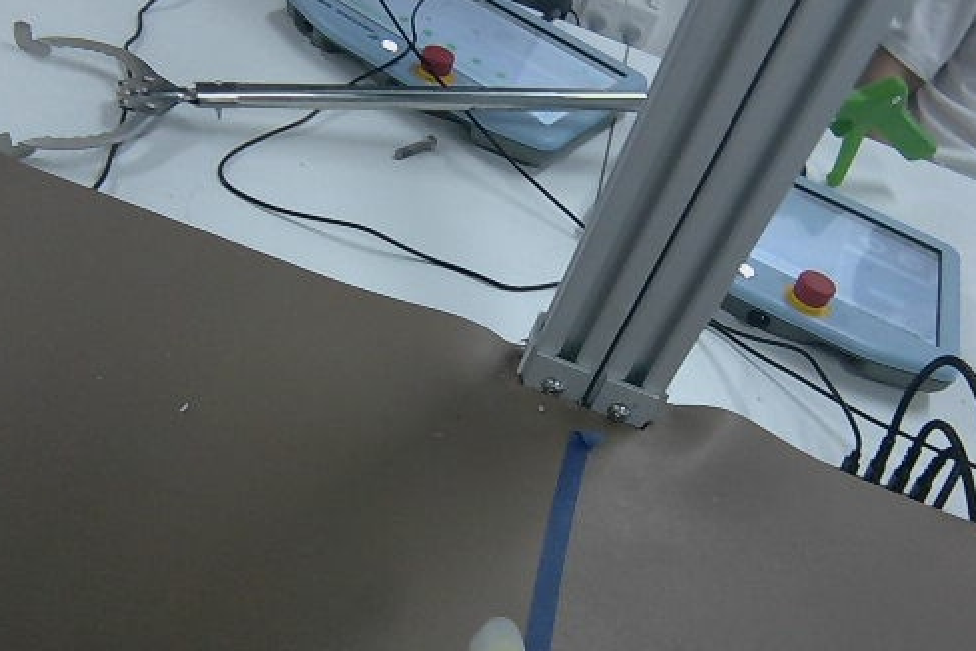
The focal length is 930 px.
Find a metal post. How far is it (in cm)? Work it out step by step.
Pixel: (697, 168)
Edge pixels: (656, 74), (805, 156)
Size in the image = √((805 − 656)² + (156 − 74)²) = 170 px
Actual size ≈ 6.3 cm
Distance from the camera = focal length × actual size ÷ size in the image = 930 × 6.3 ÷ 170 = 34.5 cm
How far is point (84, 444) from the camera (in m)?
0.350
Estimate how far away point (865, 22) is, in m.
0.314
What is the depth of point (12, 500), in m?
0.325
